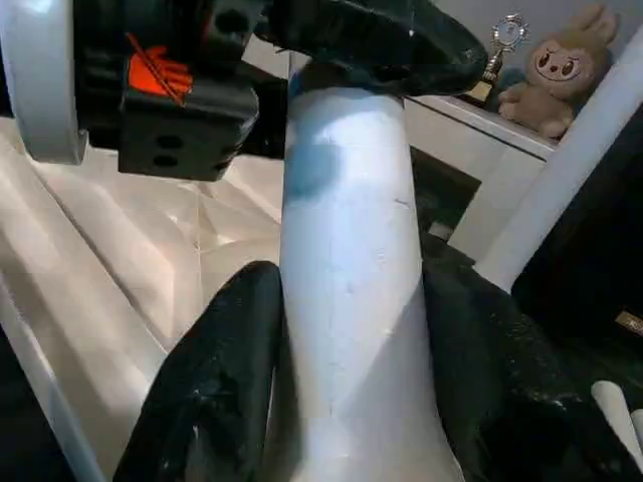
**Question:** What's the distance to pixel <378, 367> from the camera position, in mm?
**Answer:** 84 millimetres

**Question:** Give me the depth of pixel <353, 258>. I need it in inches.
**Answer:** 3.7 inches

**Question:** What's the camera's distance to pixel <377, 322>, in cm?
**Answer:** 8.8 centimetres

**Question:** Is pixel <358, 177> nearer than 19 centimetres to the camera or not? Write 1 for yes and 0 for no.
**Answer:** 1

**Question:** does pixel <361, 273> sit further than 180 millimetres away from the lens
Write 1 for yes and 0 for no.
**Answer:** 0

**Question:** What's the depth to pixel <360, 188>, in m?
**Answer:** 0.103 metres

